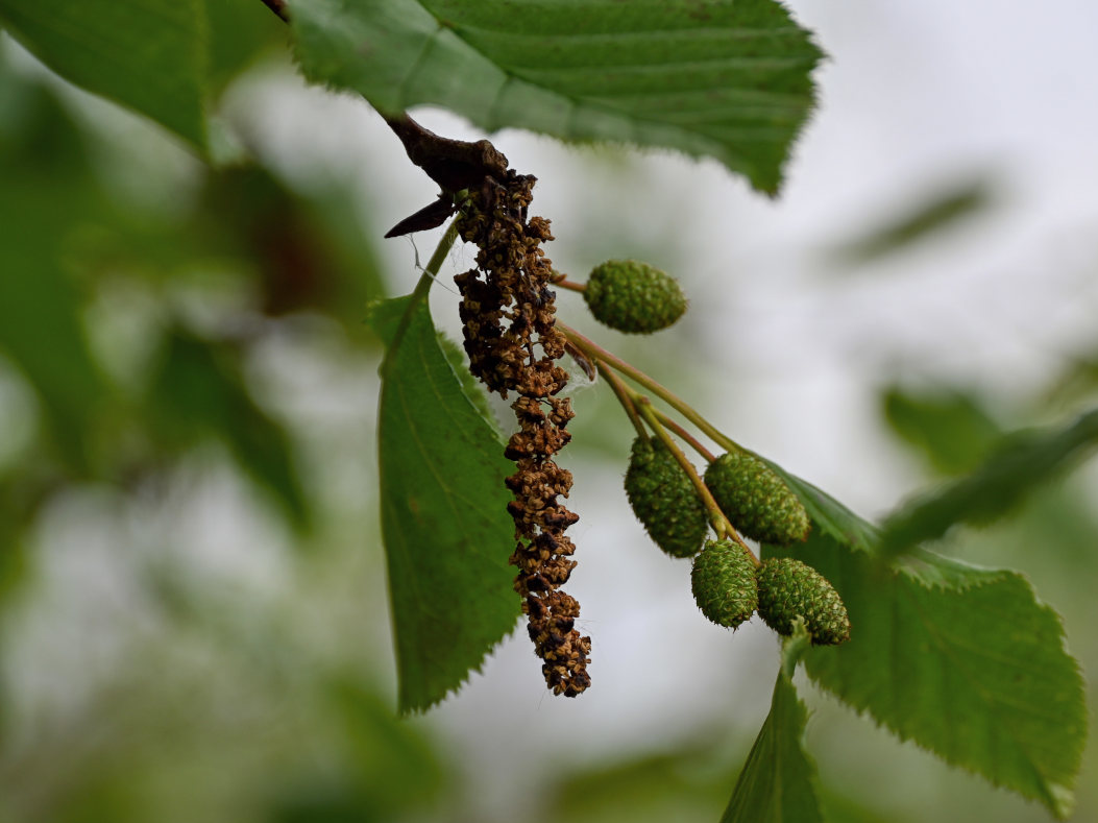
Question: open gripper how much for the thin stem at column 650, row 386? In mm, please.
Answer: 1 millimetre

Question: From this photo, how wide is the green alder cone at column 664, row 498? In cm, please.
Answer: 0.8 centimetres

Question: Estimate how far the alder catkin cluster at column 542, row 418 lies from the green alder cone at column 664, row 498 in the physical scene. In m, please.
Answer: 0.021 metres

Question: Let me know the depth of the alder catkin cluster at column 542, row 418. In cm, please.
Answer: 18.7 centimetres

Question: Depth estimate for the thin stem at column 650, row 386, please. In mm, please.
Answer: 198 millimetres

